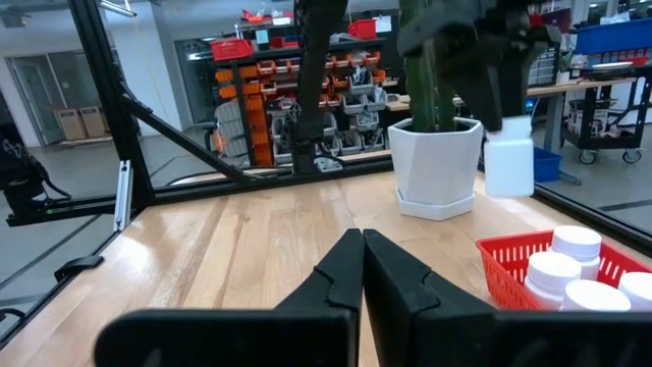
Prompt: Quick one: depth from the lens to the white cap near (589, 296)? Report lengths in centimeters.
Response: It's 22.8 centimeters away.

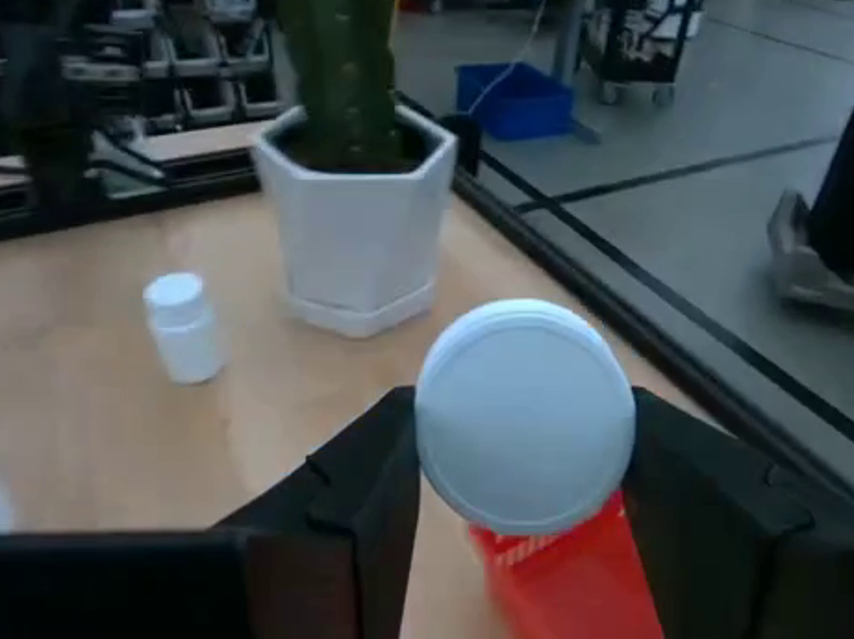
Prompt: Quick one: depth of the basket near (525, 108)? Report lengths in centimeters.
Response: It's 274.3 centimeters away.

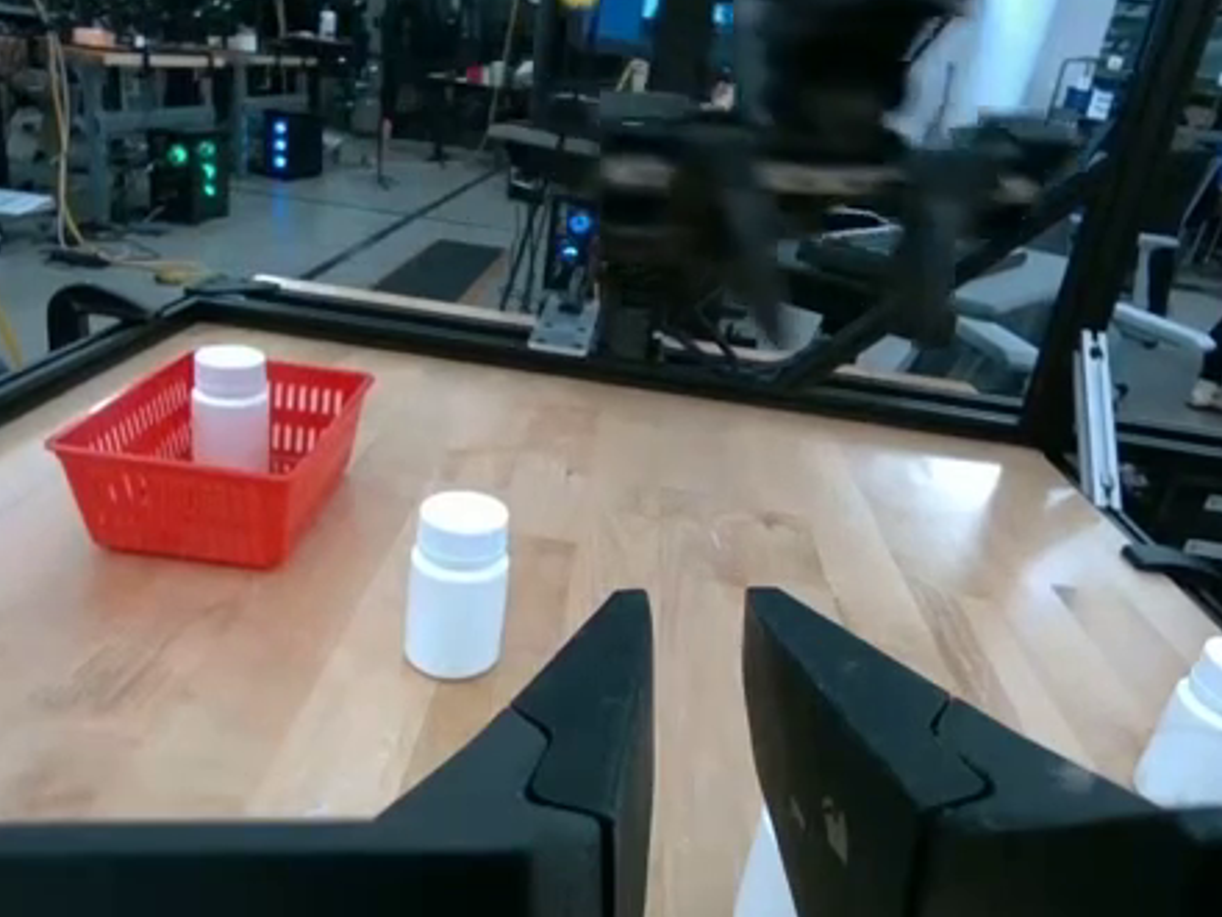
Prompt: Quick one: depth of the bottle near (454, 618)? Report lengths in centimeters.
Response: It's 36.1 centimeters away.

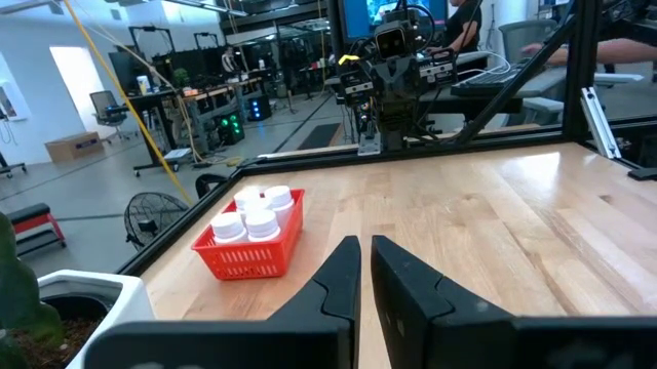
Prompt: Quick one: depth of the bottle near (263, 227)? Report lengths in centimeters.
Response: It's 38.8 centimeters away.

